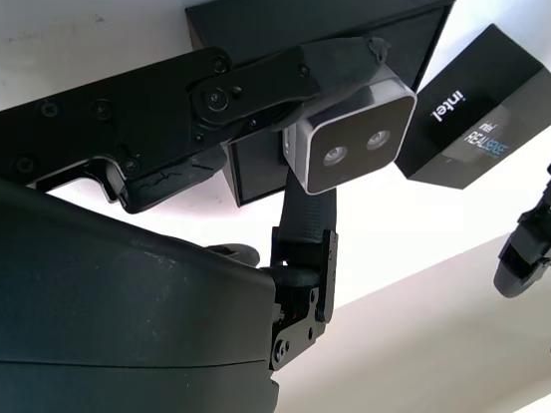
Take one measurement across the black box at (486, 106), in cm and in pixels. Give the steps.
Actual size ~ 9.2 cm
Opposite edges: (411, 178), (536, 60)
Apparent size = sqrt((536 - 411)**2 + (178 - 60)**2) = 172 px
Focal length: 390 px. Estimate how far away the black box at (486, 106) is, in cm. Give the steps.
Distance from the camera = focal length * actual size / apparent size = 390 * 9.2 / 172 = 20.9 cm
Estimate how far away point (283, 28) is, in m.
0.127
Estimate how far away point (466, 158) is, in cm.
24.6
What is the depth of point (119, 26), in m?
0.134
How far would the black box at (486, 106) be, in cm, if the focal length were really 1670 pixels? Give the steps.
Distance from the camera = focal length * actual size / apparent size = 1670 * 9.2 / 172 = 89.3 cm
